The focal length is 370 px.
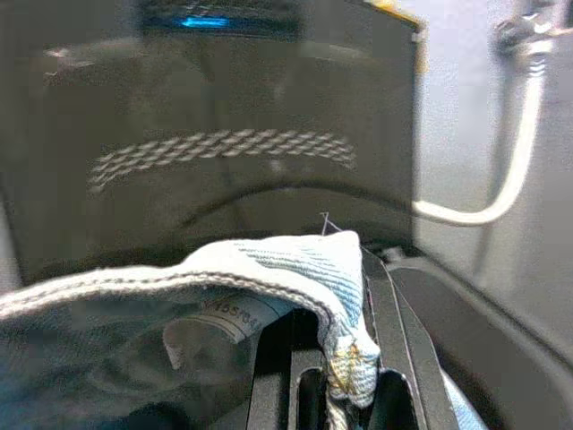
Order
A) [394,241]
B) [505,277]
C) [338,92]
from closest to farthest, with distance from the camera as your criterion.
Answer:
[338,92] < [394,241] < [505,277]

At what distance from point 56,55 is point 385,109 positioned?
32.3 centimetres

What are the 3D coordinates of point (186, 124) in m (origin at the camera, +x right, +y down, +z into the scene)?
(-0.100, -0.088, 0.355)

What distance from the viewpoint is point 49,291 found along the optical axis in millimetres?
66

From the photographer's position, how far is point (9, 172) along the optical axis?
32.3cm

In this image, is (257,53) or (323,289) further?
(257,53)

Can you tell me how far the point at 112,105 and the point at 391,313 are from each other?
1.109 feet

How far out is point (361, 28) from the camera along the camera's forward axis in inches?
14.39

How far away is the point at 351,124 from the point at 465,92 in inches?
12.58

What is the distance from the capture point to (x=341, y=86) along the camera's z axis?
0.382 metres

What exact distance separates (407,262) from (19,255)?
1.366ft

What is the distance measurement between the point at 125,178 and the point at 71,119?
0.226ft

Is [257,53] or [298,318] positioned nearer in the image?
[298,318]

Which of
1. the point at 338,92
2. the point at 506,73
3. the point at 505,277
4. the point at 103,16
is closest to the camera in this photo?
the point at 103,16

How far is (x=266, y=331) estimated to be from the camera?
2.83 inches

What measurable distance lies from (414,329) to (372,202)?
38.1cm

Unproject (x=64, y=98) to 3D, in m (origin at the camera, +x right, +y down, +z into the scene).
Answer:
(-0.199, -0.103, 0.320)

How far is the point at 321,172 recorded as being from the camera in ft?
1.348

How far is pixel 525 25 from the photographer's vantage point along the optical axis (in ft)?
1.907

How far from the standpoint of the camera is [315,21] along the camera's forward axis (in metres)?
0.353

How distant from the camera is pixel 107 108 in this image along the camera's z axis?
332 mm

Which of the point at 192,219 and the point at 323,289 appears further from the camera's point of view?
the point at 192,219

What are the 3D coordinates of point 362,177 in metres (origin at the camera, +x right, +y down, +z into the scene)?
(0.086, -0.043, 0.426)
